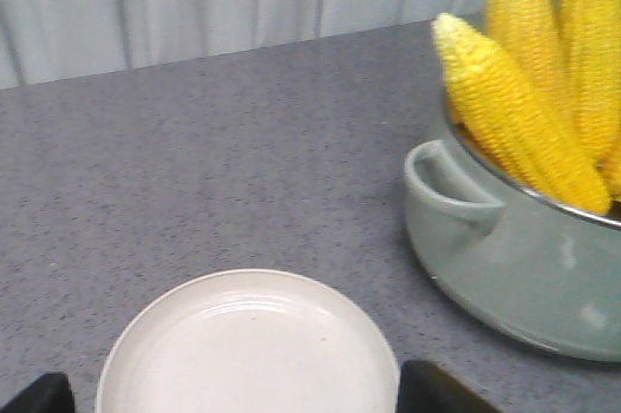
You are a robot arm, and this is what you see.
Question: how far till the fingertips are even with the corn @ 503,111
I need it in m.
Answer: 0.264 m

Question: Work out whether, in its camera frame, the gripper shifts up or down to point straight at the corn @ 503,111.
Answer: Up

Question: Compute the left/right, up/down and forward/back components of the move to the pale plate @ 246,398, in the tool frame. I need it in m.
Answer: 0.013 m right, then 0.162 m down, then 0.234 m forward

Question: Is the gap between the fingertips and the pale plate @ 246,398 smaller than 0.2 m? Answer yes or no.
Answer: No

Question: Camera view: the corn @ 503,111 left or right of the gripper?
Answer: Right

